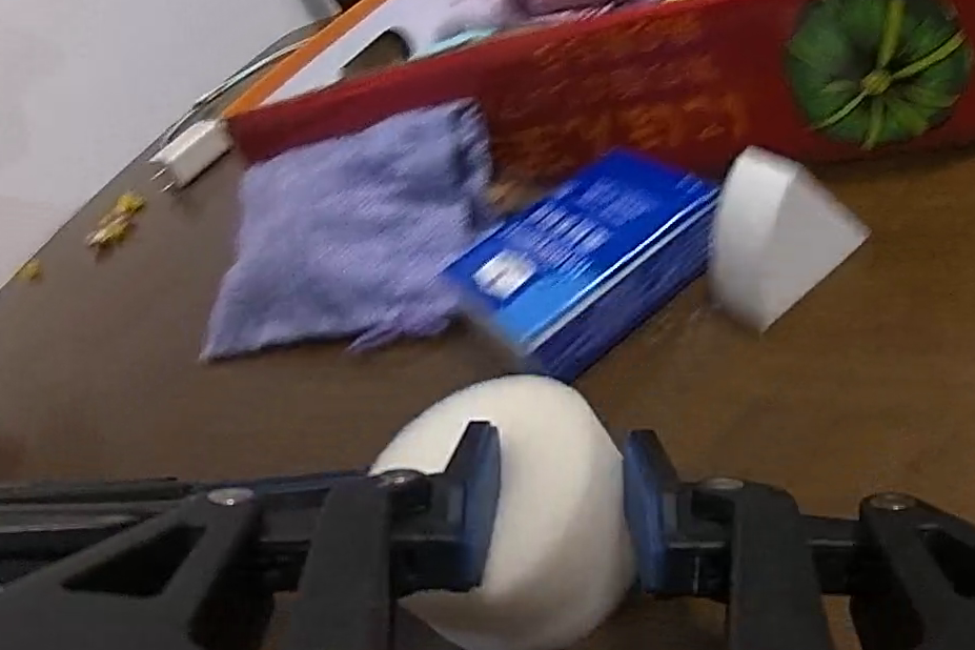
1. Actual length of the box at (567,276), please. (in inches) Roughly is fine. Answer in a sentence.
It comes to about 3 inches.
